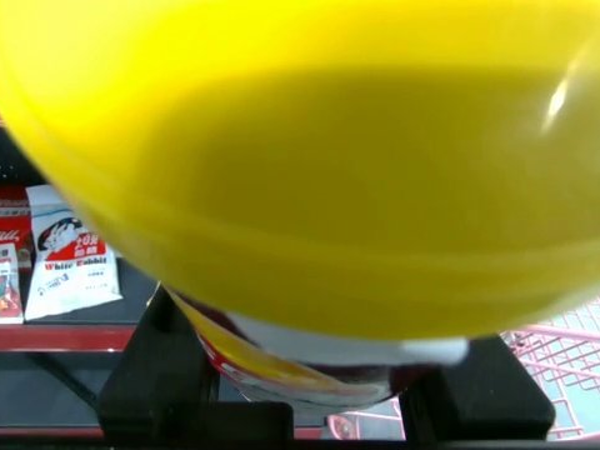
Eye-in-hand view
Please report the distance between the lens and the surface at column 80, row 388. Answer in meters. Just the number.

0.872

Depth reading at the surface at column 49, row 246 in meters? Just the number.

0.597

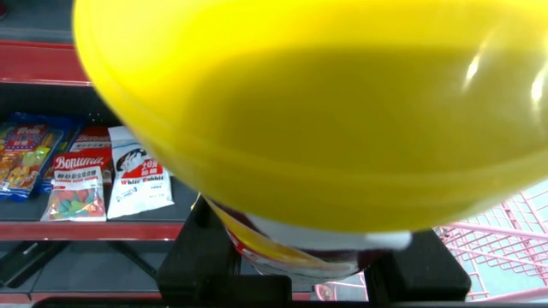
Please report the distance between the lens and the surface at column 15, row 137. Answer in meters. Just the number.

0.670

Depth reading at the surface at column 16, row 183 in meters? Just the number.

0.603

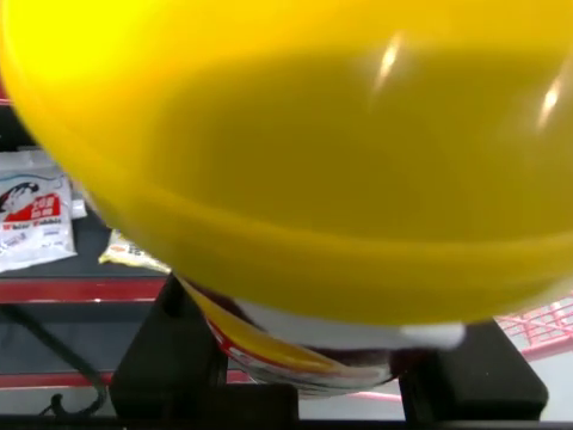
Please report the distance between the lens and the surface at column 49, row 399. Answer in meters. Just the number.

0.944

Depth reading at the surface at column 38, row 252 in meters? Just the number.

0.633

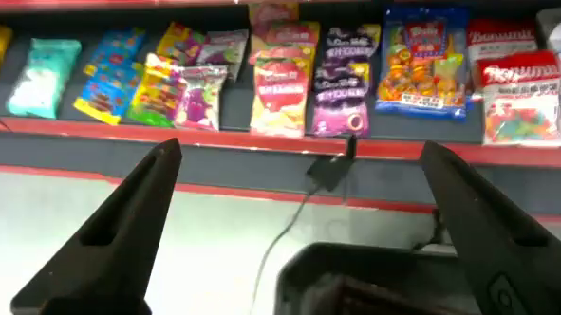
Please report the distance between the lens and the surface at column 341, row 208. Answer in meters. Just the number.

1.094

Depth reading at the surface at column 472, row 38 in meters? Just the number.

0.624

